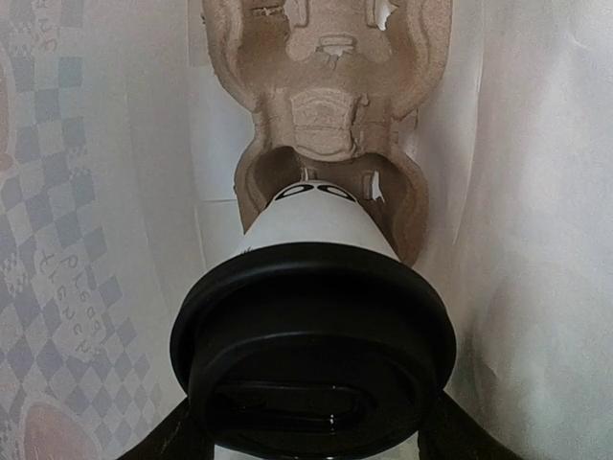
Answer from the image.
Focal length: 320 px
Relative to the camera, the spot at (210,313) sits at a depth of 7.3 centimetres.
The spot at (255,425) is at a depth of 7.2 centimetres.
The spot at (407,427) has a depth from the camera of 7.3 centimetres.
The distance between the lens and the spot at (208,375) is 6.4 centimetres.
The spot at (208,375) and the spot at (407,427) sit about 5.3 centimetres from each other.
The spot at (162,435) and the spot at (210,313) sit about 3.4 centimetres from each other.
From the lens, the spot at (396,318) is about 6.9 centimetres away.
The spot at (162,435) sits 6.2 centimetres from the camera.
